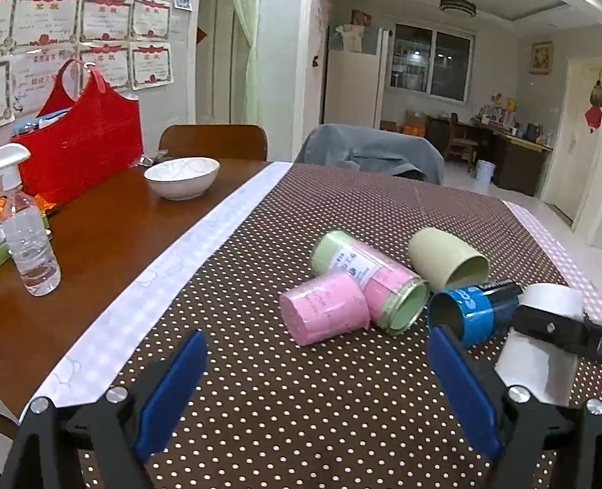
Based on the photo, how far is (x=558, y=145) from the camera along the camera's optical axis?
2.697m

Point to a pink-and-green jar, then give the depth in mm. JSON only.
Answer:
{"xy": [377, 278], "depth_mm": 299}

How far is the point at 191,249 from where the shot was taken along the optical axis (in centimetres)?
43.5

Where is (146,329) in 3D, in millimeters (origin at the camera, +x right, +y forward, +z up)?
(-170, 295, -92)

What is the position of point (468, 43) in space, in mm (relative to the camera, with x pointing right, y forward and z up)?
(2670, 3633, 3308)

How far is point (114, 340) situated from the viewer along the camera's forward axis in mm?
275

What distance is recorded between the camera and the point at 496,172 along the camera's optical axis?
134.35 inches

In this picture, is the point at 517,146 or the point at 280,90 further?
the point at 517,146

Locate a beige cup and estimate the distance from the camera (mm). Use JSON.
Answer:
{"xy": [446, 258], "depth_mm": 329}

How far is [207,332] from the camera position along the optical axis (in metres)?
0.303

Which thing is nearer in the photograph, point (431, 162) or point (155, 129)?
point (431, 162)

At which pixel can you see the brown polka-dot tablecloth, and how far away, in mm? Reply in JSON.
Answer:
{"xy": [313, 412], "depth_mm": 228}

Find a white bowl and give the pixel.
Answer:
(182, 177)

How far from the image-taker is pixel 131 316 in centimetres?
30.8

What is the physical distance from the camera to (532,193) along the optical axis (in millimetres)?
3226

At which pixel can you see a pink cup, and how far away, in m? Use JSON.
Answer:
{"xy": [325, 315], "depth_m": 0.273}

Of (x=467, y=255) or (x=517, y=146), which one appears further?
(x=517, y=146)

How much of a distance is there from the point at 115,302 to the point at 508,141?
420.6 centimetres

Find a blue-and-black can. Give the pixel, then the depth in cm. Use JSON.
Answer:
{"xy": [477, 311], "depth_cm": 25.8}

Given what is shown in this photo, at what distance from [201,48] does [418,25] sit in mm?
3693

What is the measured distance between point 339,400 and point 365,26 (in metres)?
4.031

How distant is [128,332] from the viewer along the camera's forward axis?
0.288m

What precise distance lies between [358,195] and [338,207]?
0.078m
